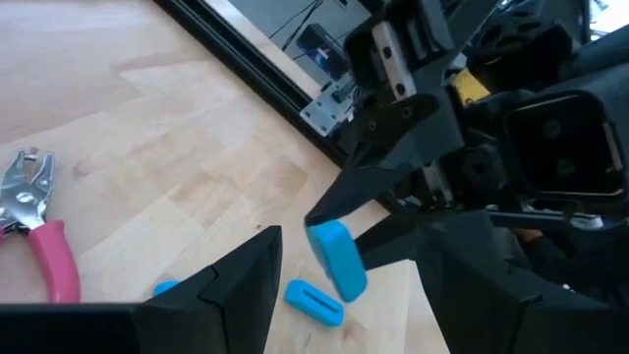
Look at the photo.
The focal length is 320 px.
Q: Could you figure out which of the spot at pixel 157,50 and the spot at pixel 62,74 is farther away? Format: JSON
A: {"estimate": "spot at pixel 157,50"}
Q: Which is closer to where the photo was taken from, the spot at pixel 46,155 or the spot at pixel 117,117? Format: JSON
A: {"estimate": "spot at pixel 46,155"}
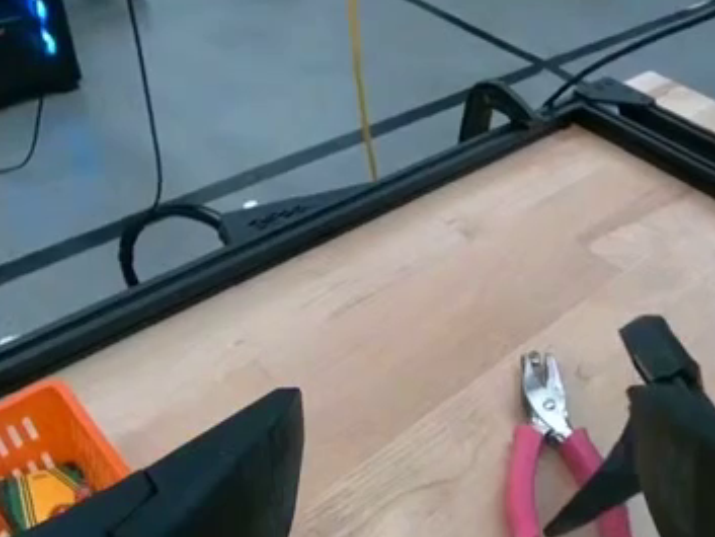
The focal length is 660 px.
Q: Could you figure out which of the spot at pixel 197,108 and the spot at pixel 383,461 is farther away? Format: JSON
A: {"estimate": "spot at pixel 197,108"}
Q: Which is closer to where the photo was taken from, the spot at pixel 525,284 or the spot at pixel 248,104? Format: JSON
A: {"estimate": "spot at pixel 525,284"}
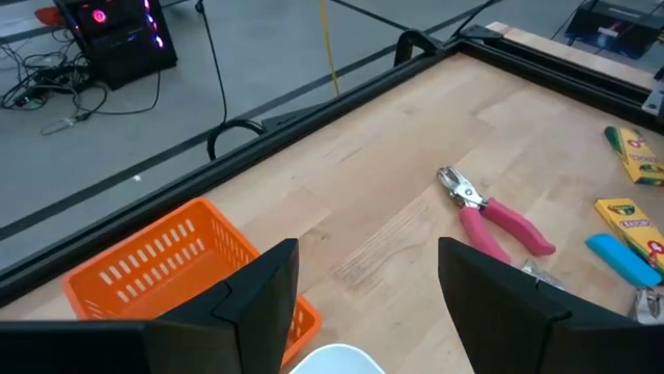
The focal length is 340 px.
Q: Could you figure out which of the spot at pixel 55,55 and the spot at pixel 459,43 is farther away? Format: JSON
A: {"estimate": "spot at pixel 55,55"}
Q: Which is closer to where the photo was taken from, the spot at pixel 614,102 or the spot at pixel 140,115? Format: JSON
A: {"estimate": "spot at pixel 614,102"}
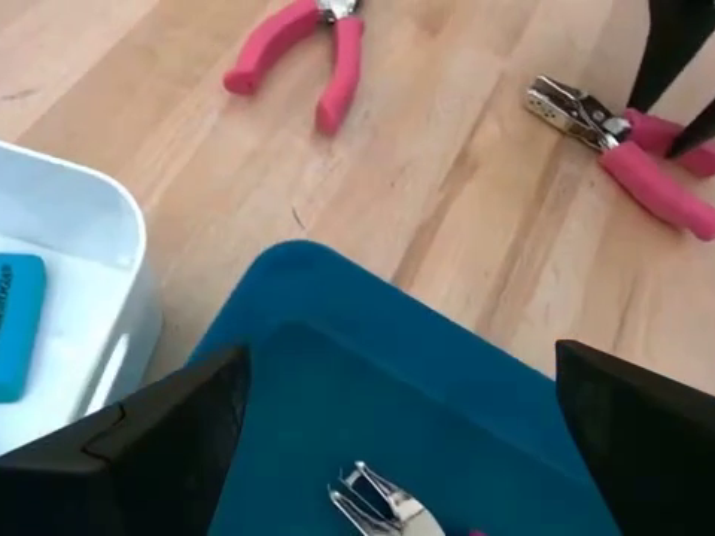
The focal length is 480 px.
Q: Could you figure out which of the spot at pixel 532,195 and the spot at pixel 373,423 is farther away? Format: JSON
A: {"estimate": "spot at pixel 532,195"}
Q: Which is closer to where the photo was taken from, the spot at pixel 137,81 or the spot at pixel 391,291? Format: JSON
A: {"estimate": "spot at pixel 391,291"}
